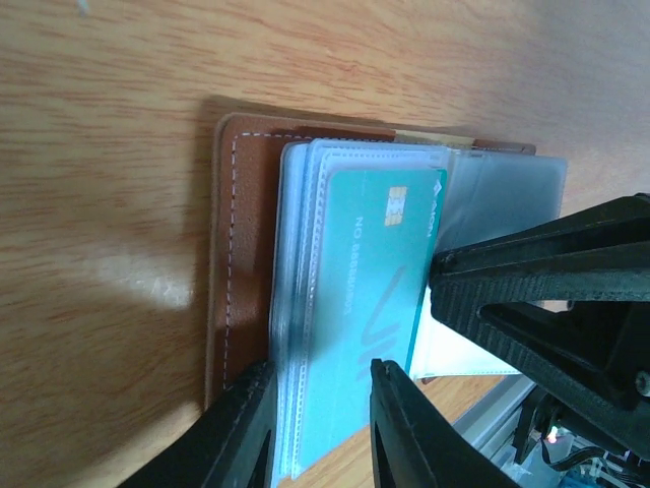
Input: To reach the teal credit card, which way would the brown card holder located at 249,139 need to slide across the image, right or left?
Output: right
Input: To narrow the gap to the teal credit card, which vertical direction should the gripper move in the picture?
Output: up
